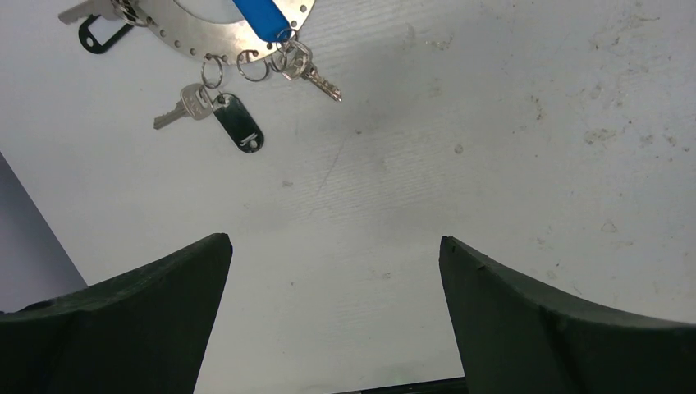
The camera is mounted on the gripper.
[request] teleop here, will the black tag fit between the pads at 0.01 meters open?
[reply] no
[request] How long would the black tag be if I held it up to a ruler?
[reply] around 0.049 meters
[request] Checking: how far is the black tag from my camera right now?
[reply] around 0.272 meters
